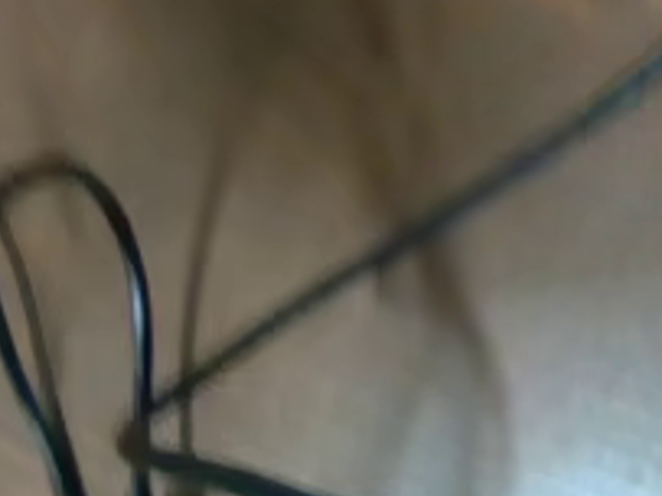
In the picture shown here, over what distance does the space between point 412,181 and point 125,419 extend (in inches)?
4.19

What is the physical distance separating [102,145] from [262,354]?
7.6cm

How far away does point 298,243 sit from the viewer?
27.1 cm

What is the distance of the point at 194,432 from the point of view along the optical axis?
0.940 feet

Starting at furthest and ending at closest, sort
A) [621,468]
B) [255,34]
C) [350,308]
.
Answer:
[255,34] > [350,308] > [621,468]

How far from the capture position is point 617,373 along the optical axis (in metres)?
0.221

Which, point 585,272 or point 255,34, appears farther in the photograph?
point 255,34

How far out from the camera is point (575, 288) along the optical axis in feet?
0.748

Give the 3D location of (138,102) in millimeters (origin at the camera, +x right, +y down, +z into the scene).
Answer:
(-48, -38, 303)

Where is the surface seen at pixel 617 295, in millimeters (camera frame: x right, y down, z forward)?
(62, 10, 222)

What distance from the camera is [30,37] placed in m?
0.327

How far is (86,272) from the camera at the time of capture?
311mm

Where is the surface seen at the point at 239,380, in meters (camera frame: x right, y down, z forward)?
(-0.022, 0.034, 0.279)

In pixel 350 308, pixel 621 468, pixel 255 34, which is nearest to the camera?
pixel 621 468

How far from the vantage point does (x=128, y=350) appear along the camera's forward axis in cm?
30.0

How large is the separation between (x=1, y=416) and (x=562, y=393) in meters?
0.173

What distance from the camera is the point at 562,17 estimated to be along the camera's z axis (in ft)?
0.766

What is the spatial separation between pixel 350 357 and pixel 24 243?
0.112 m

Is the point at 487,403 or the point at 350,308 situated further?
the point at 350,308

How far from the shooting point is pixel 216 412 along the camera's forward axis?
0.928 feet

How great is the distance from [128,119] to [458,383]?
120 mm
